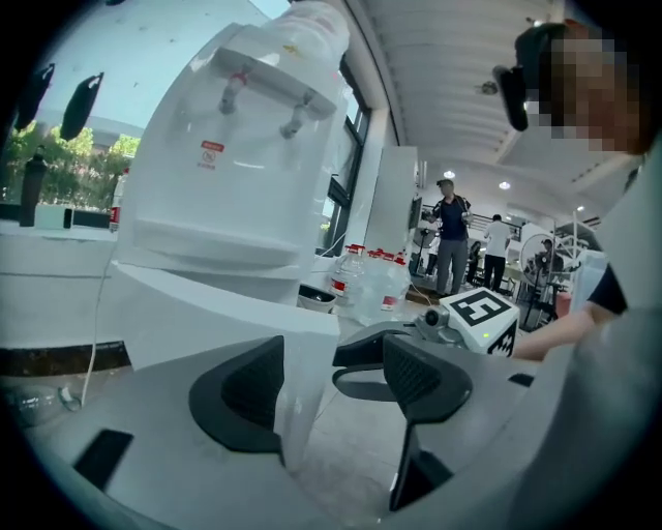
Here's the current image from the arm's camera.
**how far away is the spot at pixel x=360, y=135 from the camera in this shot**
Around 1.680 metres.

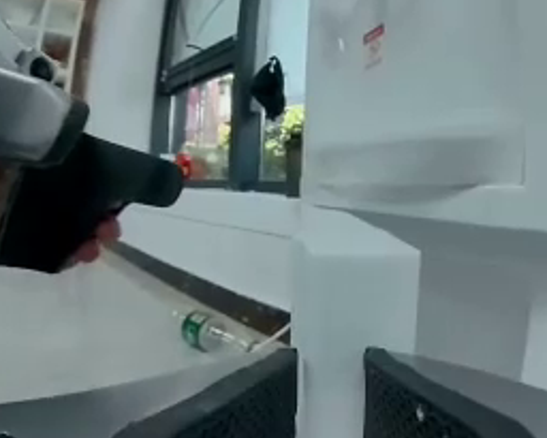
**how far away is the spot at pixel x=338, y=210 from the camera in this shot**
Around 0.305 metres.

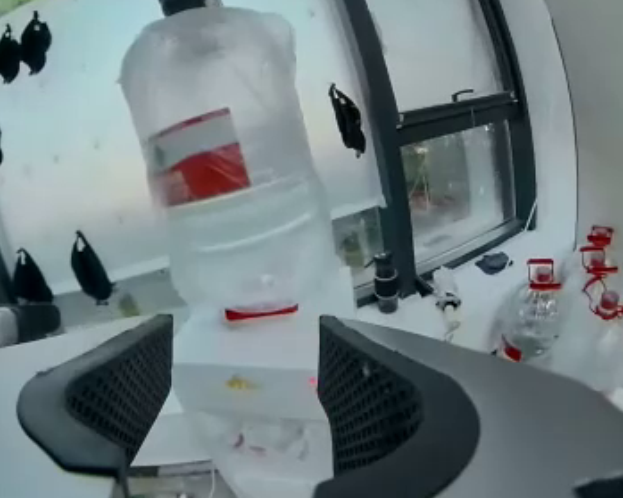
**how far away is the spot at pixel x=70, y=207 from the camera in this shot**
Around 0.748 metres.

